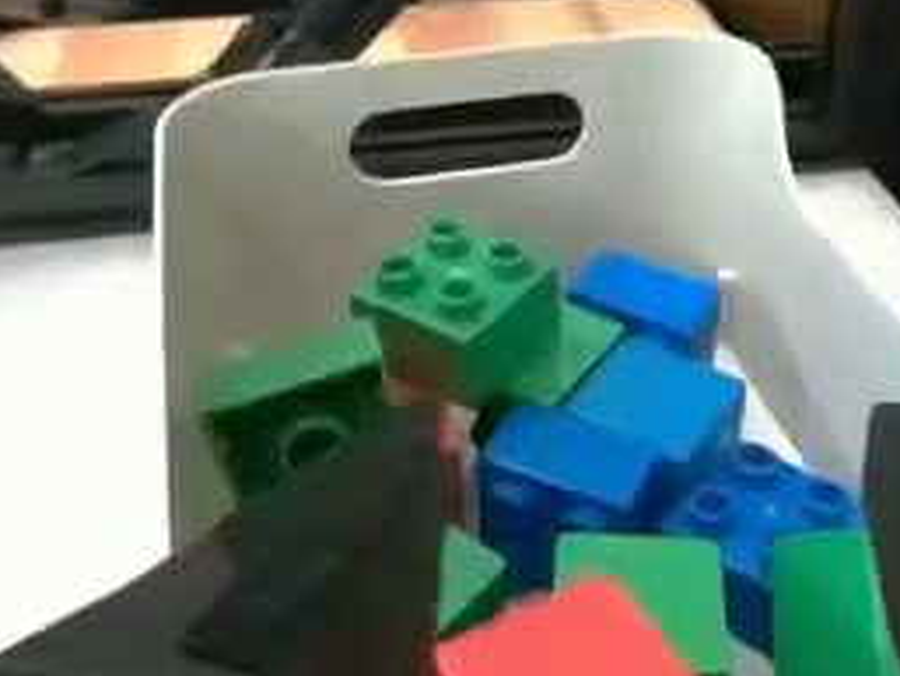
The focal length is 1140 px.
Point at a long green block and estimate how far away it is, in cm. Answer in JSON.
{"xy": [460, 302], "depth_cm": 23.2}
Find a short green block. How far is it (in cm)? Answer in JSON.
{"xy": [663, 565], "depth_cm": 20.7}
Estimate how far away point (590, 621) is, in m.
0.171
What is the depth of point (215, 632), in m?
0.063
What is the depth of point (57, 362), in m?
0.308
